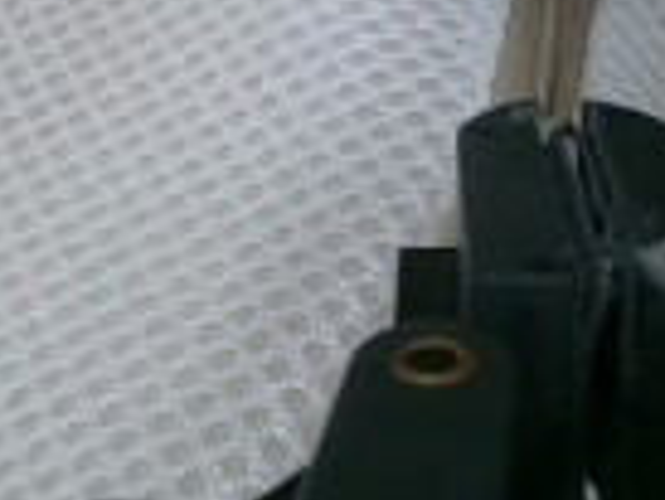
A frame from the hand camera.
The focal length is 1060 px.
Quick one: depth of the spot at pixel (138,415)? ~5.3 in
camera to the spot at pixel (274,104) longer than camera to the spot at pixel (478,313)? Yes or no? yes
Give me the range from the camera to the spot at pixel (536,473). ~3.2 in
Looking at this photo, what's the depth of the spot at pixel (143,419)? ~5.3 in
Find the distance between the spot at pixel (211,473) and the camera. ~5.1 in
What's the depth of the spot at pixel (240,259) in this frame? ~5.5 in
